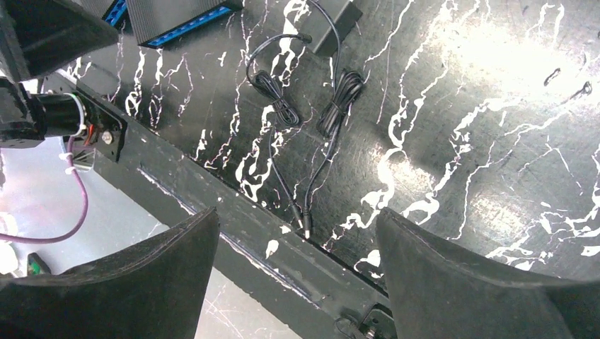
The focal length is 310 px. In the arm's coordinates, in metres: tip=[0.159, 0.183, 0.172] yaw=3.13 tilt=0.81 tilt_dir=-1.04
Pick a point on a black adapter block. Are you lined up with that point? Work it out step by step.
Black adapter block: pixel (321, 32)
Spot straight below the gripper: (370, 160)
Error right in the image ≈ -0.035 m
Error up in the image ≈ 0.110 m
Image right, in the arm's axes = (cos(yaw), sin(yaw)) = (cos(3.13), sin(3.13)) = (-1.000, 0.012)
Image up, in the arm's axes = (-sin(yaw), cos(yaw)) = (-0.012, -1.000)
Move = error right * image right + error up * image up = -0.035 * (-1.000, 0.012) + 0.110 * (-0.012, -1.000) = (0.034, -0.110) m
Goal = tip + move = (0.159, 0.183) + (0.034, -0.110) = (0.193, 0.073) m
Distance to move = sqrt(0.034^2 + (-0.110)^2) = 0.115 m
Lined up (within 0.02 m)? 0.115 >= 0.02, so no
